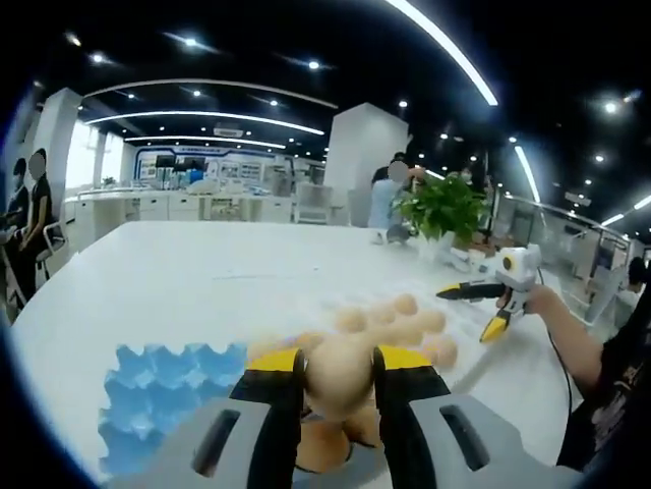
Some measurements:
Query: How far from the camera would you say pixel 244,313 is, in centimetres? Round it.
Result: Estimated at 29cm.
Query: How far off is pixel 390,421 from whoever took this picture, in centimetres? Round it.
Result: I'd estimate 5cm.
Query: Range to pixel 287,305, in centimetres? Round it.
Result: Approximately 33cm.
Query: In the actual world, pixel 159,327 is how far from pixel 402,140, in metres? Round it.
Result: Roughly 4.19m in a straight line.
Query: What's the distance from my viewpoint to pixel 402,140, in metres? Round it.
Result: The depth is 3.49m.
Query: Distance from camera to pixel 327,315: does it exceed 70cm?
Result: No
